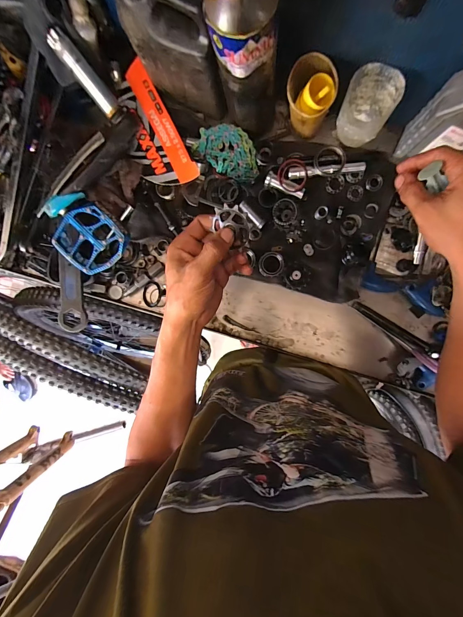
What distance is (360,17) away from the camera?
387mm

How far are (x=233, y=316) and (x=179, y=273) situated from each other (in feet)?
0.766

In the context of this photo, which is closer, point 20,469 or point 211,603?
point 211,603

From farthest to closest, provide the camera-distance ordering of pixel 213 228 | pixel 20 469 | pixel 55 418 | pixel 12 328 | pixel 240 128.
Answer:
pixel 55 418 → pixel 20 469 → pixel 12 328 → pixel 240 128 → pixel 213 228

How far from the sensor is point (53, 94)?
0.529 m

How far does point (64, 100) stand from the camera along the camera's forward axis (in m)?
0.548

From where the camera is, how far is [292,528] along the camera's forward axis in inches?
6.97

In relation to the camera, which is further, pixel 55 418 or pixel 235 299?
pixel 55 418

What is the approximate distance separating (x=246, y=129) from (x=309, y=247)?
22.2 cm

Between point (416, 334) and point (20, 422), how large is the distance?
201.3 centimetres

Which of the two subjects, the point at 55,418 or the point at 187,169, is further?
the point at 55,418

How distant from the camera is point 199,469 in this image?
241 millimetres

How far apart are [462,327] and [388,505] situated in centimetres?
22.5

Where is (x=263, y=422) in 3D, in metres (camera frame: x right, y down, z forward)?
(0.039, 0.137, 0.318)

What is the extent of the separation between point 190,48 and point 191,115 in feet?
0.447

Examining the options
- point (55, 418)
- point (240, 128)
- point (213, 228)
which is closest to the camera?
point (213, 228)

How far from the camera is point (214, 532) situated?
180 mm

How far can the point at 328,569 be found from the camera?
14.9cm

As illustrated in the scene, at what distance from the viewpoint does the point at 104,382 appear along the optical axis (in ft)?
2.585

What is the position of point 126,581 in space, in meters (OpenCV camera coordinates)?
(-0.067, 0.177, 0.162)

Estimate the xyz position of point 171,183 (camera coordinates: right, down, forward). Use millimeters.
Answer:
(-104, -215, 526)

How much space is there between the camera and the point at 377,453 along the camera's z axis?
0.247 metres

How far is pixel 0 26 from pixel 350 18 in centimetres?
50.2
